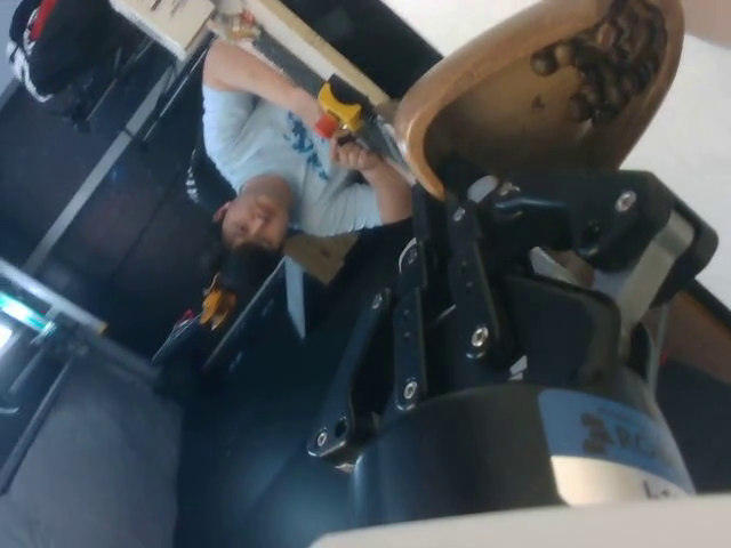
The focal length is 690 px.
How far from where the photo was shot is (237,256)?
1806 mm

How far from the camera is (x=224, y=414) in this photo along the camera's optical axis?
3557mm

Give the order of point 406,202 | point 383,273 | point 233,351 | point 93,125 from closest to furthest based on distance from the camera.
point 406,202 → point 383,273 → point 93,125 → point 233,351

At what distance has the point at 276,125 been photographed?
177.4 centimetres

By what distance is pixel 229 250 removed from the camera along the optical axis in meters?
1.805

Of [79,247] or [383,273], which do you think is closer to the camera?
[383,273]

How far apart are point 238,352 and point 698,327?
3248 mm

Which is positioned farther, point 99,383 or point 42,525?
point 99,383

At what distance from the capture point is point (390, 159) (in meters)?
1.520

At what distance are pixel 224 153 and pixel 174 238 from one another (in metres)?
2.098

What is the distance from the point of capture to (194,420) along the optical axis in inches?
151.85

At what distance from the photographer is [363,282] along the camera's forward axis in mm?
3057

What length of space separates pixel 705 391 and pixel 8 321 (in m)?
3.178

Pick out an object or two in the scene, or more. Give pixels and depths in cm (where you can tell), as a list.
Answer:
- cup [537,86]
- person [275,171]: 184.2 cm

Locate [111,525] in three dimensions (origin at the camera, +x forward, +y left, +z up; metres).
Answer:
(2.730, 1.002, -0.933)

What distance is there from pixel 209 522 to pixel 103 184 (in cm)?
179.6

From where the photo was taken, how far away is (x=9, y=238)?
3.503 m

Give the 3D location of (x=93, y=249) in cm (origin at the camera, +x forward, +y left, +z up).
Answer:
(369.4, 145.5, 19.6)
